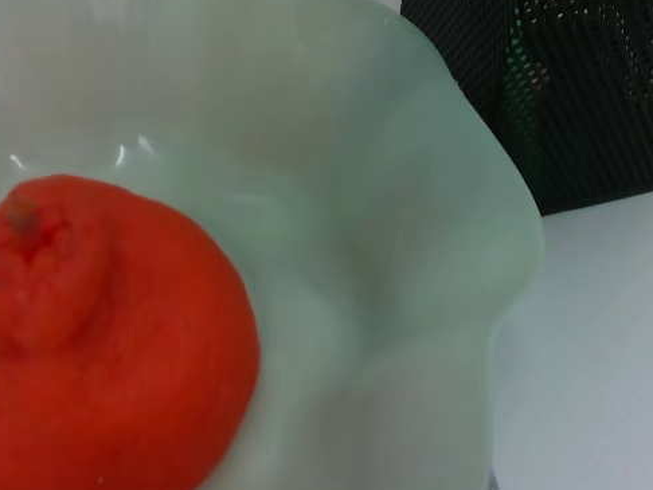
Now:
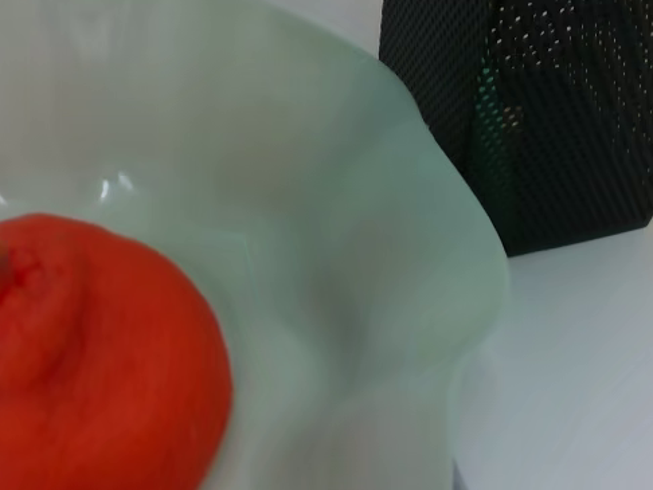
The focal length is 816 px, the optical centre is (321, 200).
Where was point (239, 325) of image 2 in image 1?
[264, 287]
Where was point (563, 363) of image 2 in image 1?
[593, 322]
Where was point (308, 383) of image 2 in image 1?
[335, 344]
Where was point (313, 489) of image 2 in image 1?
[344, 448]
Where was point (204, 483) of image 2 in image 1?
[233, 444]
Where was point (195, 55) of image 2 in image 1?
[215, 14]
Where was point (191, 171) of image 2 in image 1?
[212, 133]
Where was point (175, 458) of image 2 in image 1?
[205, 418]
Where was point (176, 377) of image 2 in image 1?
[205, 338]
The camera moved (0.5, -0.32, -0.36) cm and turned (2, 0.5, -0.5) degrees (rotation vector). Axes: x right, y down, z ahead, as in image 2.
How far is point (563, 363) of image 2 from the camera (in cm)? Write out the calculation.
In image 1: (593, 322)
Lens distortion: small
Corrected for the turn = (593, 322) rotated by (-2, -0.5, 0.5) degrees = (585, 353)
Shift in x = 585 − 563 = 22 px
Pixels from centre = 585 − 321 = 264 px
Depth = (focal length × move right − pixels from centre × move ahead) / shift = (816 × 0.5 − 264 × (-0.36)) / 22 = (408 − (-95.04)) / 22 = 503.04 / 22 = 22.9 cm
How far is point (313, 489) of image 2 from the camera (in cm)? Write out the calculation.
In image 1: (344, 448)
Lens distortion: small
Corrected for the turn = (344, 448) rotated by (-2, -0.5, 0.5) degrees = (335, 480)
Shift in x = 335 − 313 = 22 px
Pixels from centre = 335 − 321 = 14 px
Depth = (focal length × move right − pixels from centre × move ahead) / shift = (816 × 0.5 − 14 × (-0.36)) / 22 = (408 − (-5.04)) / 22 = 413.04 / 22 = 18.8 cm
